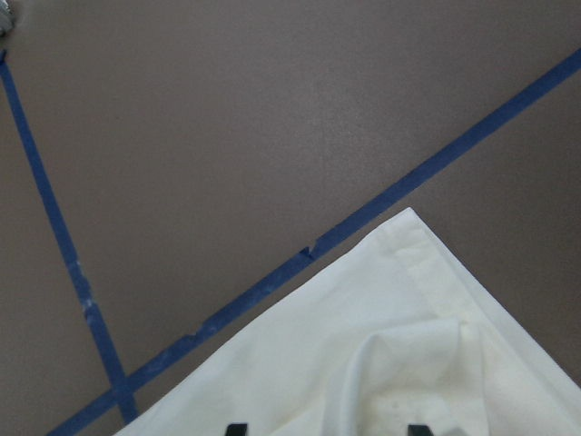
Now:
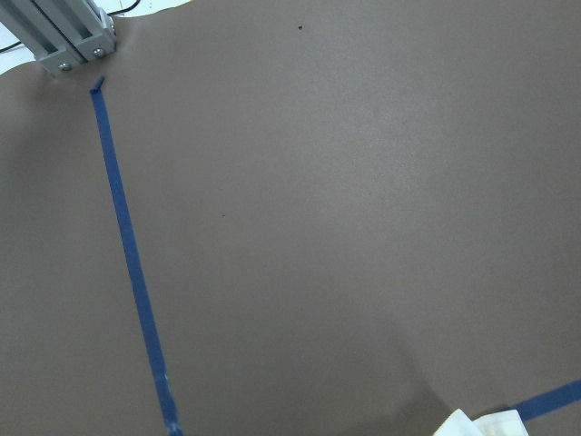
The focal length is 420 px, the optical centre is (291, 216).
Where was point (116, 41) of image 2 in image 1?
[13, 18]
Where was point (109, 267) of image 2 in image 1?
[21, 192]
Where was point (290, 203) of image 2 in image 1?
[174, 87]
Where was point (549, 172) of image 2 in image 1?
out of view
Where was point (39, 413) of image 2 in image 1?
out of view
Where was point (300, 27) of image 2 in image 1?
out of view
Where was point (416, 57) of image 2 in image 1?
out of view
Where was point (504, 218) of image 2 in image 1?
[365, 33]
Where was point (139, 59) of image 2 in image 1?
[35, 28]
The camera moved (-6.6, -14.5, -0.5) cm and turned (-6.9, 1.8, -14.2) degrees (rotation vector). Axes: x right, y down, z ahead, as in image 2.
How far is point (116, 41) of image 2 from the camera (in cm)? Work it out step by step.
In image 1: (13, 18)
Lens distortion: small
Corrected for the turn = (13, 18) rotated by (6.9, -1.8, 14.2) degrees = (41, -125)
Parallax in y = -125 - 41 = -166 px
Pixels from centre = -125 - 216 = -341 px
Depth = (focal length * move down - pixels from centre * move ahead) / parallax = (420 * (-14.5) - (-341) * (-0.5)) / (-166) = (-6090 - 170.5) / (-166) = -6260.5 / (-166) = 37.7 cm
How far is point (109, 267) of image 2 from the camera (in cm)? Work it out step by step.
In image 1: (21, 192)
Lens distortion: small
Corrected for the turn = (21, 192) rotated by (6.9, -1.8, 14.2) degrees = (16, 69)
Parallax in y = 69 - 267 = -198 px
Pixels from centre = 69 - 216 = -147 px
Depth = (focal length * move down - pixels from centre * move ahead) / parallax = (420 * (-14.5) - (-147) * (-0.5)) / (-198) = (-6090 - 73.5) / (-198) = -6163.5 / (-198) = 31.1 cm
